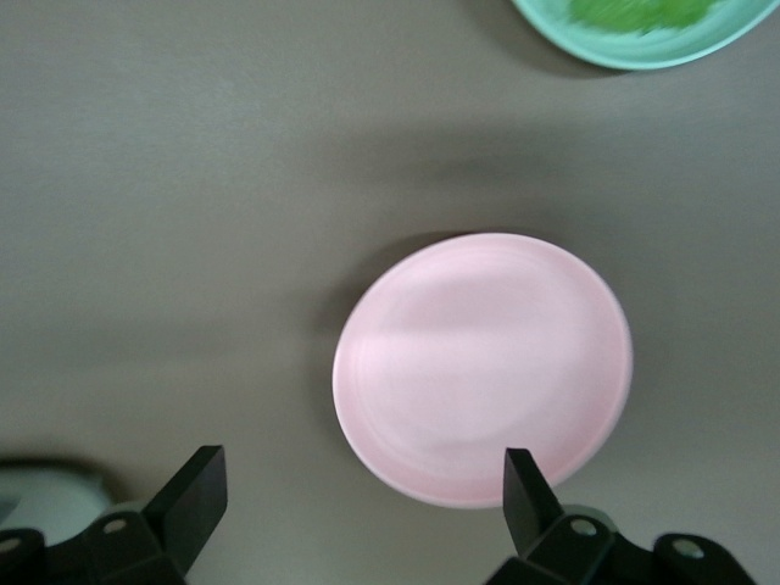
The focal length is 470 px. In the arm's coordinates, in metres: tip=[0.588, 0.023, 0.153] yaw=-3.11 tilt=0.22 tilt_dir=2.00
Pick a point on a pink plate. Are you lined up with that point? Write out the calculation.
Pink plate: at (485, 346)
Going straight down, the gripper lands at: (357, 330)
Offset right in the picture ~ 0.089 m
Offset up in the picture ~ -0.021 m
Picture right, in the arm's axes = (cos(yaw), sin(yaw)) = (cos(-3.11), sin(-3.11)) = (-1.000, -0.032)
Picture up, in the arm's axes = (-sin(yaw), cos(yaw)) = (0.032, -1.000)
Move = offset right * picture right + offset up * picture up = 0.089 * (-1.000, -0.032) + (-0.021) * (0.032, -1.000) = (-0.090, 0.018) m
New position = tip + move = (0.588, 0.023) + (-0.090, 0.018) = (0.498, 0.041) m
Distance to move = sqrt((-0.090)**2 + 0.018**2) = 0.092 m
Lined up (within 0.02 m)? 0.092 >= 0.02, so no
